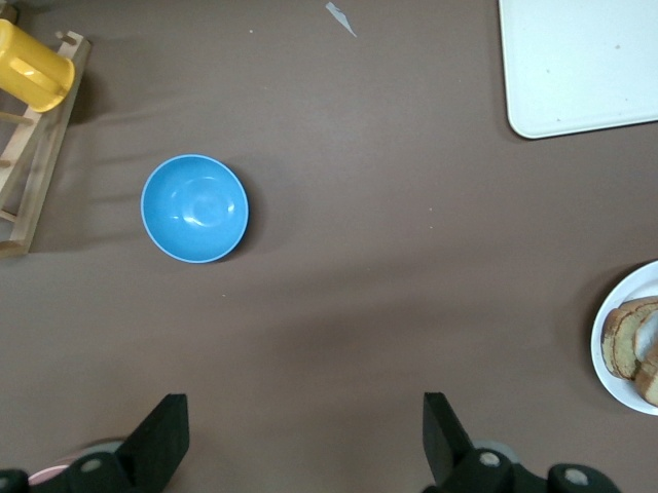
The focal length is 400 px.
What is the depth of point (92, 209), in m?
0.551
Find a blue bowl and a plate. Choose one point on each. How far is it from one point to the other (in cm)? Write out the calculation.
Blue bowl: pixel (195, 207), depth ≈ 53.5 cm
Plate: pixel (641, 282), depth ≈ 53.2 cm
Gap across the image ≈ 60.8 cm
Depth gap = 53.5 − 53.2 = 0.3 cm
Distance = √(gap across the image² + depth gap²) = √(60.8² + 0.3²) = 60.8 cm
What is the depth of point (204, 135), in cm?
53.2
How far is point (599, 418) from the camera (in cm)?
57.5
